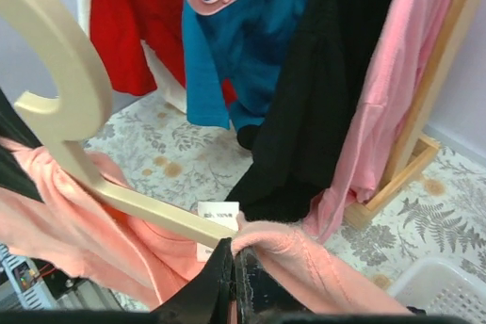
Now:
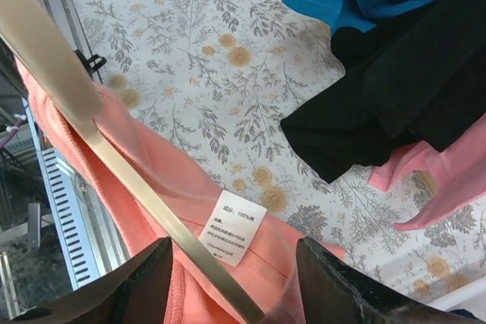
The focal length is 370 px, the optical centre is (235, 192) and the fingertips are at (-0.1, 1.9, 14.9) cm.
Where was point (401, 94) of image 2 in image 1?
[275, 157]
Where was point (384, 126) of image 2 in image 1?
[274, 181]
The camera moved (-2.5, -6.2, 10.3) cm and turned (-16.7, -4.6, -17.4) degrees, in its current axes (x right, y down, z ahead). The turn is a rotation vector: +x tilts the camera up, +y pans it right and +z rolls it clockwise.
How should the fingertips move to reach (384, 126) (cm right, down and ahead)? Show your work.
Match in image 1: (274, 181)
Lens distortion: small
Without the rotation = (274, 181) rotated by (16.7, 4.6, 17.4) degrees = (325, 88)
Shift in x = 325 − 384 = -59 px
Pixels from centre = 325 − 235 = 90 px
Depth = (focal length × move right − pixels from centre × move ahead) / shift = (370 × (-2.5) − 90 × 10.3) / (-59) = (-925 − 927) / (-59) = -1852 / (-59) = 31.4 cm
Right of the camera = (x − centre x) × depth / focal length = (384 − 235) × 31.4 / 370 = 12.6 cm
Down from the camera = (y − centre y) × depth / focal length = (126 − 192) × 31.4 / 370 = -5.6 cm
Offset = (right, down, depth) − fingertips = (12.6, -5.6, 31.4) − (-0.1, 1.9, 14.9) = (12.7, -7.5, 16.5) cm
Is that point where the fingertips would close? no
